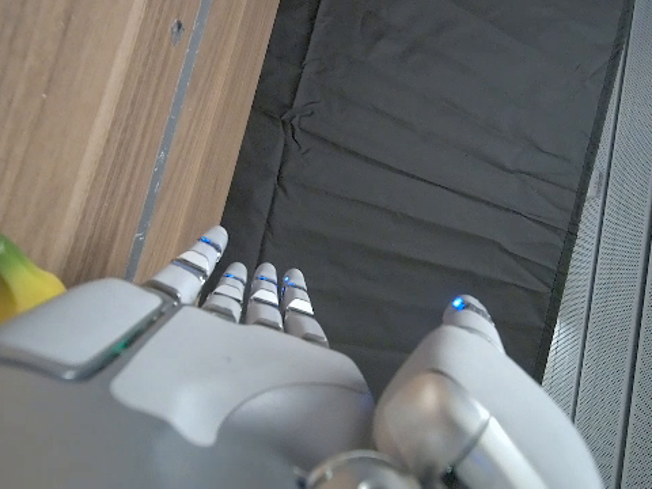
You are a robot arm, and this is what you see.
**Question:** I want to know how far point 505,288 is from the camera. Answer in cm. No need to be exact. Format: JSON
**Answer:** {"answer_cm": 75}

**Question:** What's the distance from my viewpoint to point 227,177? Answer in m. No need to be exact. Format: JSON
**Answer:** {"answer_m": 0.47}

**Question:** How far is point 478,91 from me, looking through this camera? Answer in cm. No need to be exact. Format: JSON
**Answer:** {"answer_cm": 75}

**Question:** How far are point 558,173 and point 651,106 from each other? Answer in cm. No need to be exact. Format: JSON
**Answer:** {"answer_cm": 111}

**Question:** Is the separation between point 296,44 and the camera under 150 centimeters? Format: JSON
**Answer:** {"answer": true}

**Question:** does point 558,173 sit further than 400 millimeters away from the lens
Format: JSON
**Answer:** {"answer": true}

